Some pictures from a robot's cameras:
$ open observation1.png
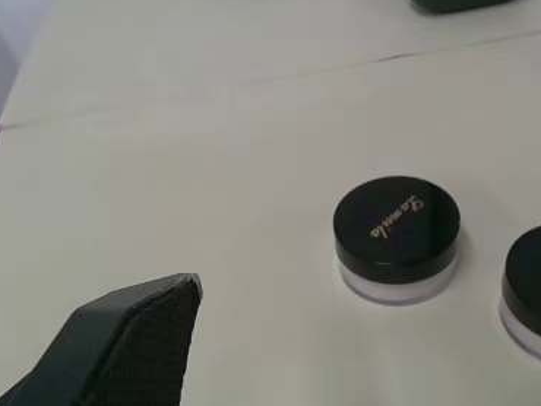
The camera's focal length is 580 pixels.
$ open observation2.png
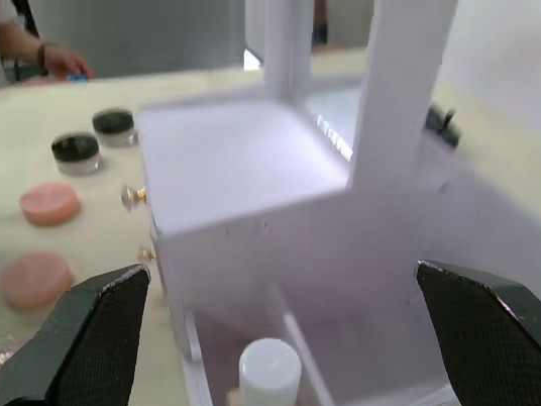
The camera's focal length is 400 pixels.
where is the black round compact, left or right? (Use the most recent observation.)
left

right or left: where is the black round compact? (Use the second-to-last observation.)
right

